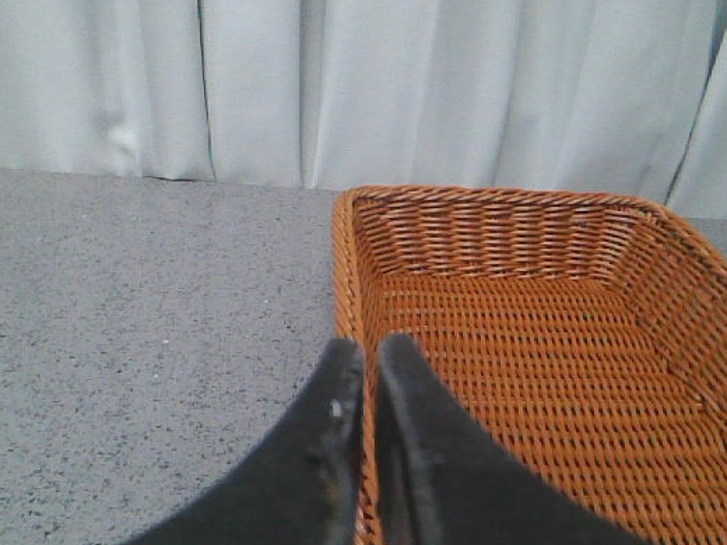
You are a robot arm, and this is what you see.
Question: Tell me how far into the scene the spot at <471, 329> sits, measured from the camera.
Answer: 0.439 meters

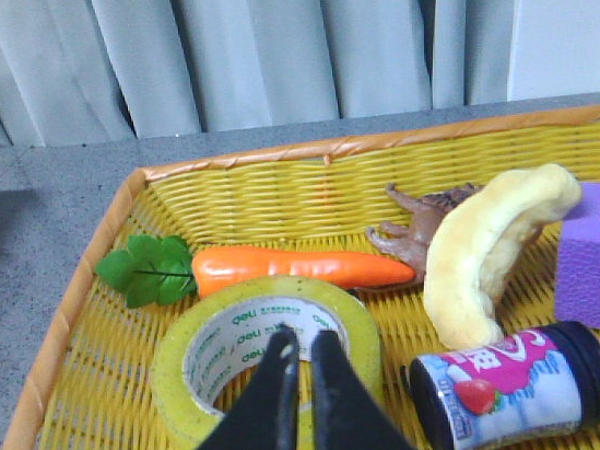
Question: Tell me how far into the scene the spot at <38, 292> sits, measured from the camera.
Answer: 0.414 meters

